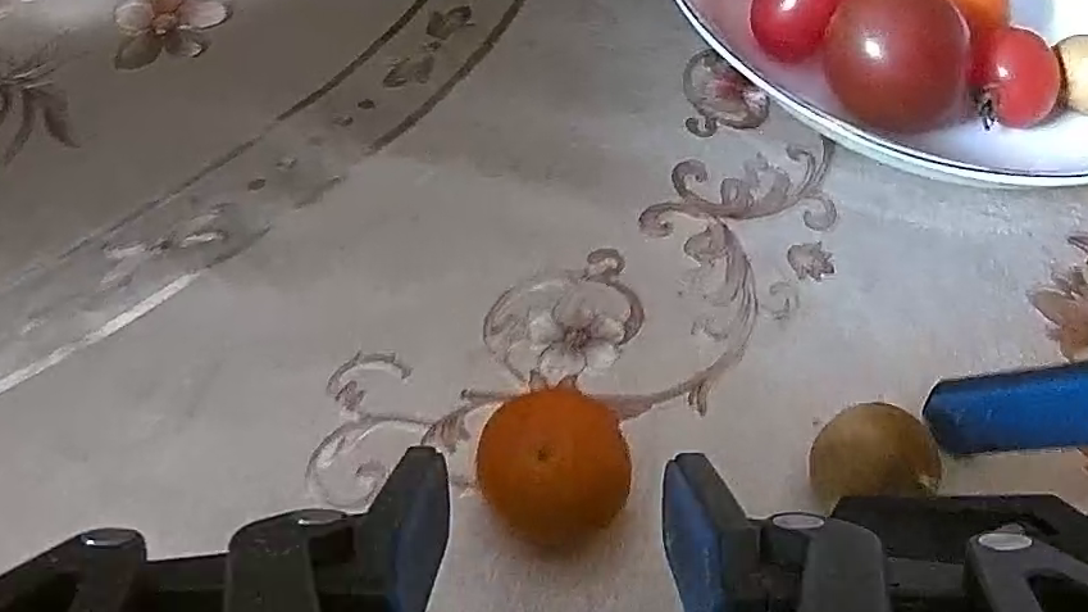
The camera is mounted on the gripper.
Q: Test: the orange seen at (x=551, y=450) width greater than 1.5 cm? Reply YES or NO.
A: YES
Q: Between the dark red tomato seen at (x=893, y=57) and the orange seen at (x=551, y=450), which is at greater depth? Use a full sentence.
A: Of the dark red tomato seen at (x=893, y=57) and the orange seen at (x=551, y=450), the camera is farther from the dark red tomato.
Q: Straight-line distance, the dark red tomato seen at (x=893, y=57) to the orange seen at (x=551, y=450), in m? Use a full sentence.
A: distance from the dark red tomato seen at (x=893, y=57) to the orange seen at (x=551, y=450) is roughly 0.139 m
